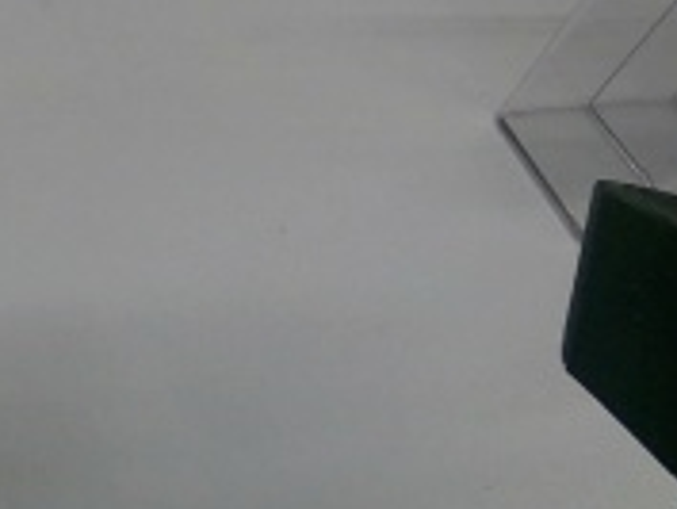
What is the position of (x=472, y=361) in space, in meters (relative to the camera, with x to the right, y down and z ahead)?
(0.032, 0.027, 0.226)

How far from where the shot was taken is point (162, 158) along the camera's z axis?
226 mm

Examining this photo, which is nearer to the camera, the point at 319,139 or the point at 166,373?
the point at 166,373

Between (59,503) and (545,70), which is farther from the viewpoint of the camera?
(545,70)

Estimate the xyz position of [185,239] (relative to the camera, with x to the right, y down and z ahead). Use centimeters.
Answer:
(-4.0, -0.4, 21.3)

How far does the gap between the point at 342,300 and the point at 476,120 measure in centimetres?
9.9

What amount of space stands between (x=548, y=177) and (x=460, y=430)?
100 mm

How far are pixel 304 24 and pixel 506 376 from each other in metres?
0.136

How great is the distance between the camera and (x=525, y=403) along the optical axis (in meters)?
0.225

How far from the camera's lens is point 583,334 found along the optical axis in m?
0.110

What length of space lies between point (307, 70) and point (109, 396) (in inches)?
5.38

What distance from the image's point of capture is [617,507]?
217mm

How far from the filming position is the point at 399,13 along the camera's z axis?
1.022 ft

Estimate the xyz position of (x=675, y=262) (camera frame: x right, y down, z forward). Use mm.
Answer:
(34, 1, 97)

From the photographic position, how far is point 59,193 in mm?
205

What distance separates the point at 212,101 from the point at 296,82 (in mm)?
33

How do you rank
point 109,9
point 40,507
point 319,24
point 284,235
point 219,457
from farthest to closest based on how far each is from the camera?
point 319,24
point 109,9
point 284,235
point 219,457
point 40,507

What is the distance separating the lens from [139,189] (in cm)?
21.6

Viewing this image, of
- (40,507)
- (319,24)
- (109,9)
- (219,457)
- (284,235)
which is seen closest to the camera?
(40,507)

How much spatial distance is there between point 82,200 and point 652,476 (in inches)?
6.18

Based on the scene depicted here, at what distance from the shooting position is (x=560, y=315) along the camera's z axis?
0.817 ft

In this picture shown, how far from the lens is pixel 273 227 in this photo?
8.93 inches

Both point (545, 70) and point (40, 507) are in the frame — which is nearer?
point (40, 507)
